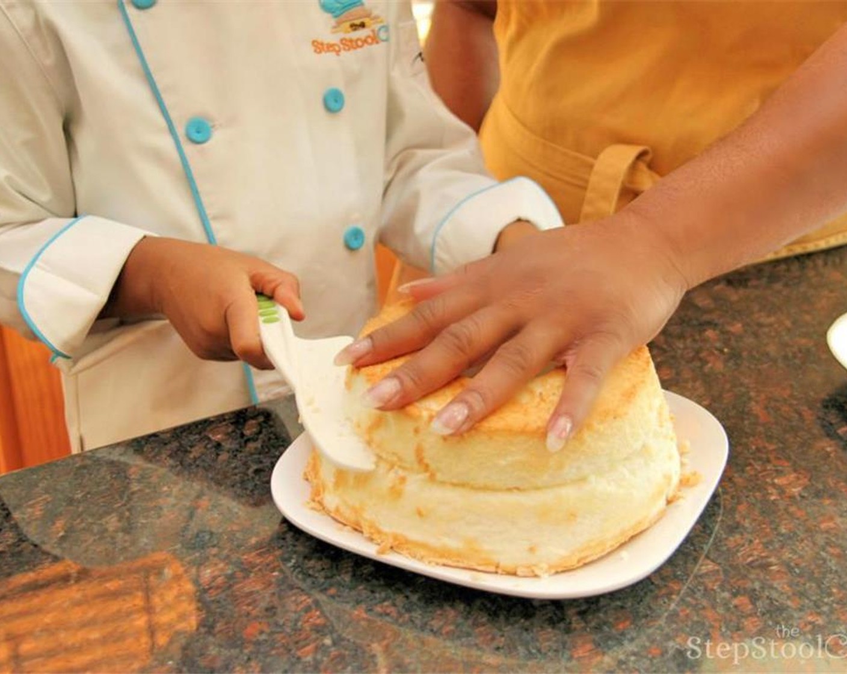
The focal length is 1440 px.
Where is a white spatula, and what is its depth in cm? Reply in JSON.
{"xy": [314, 385], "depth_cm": 85.1}
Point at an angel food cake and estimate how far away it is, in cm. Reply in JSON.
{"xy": [506, 474], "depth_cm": 77.1}
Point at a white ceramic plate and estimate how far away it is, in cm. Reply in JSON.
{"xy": [554, 585], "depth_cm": 76.4}
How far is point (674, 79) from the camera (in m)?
1.120
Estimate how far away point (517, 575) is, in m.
0.777
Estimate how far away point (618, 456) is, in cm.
78.9
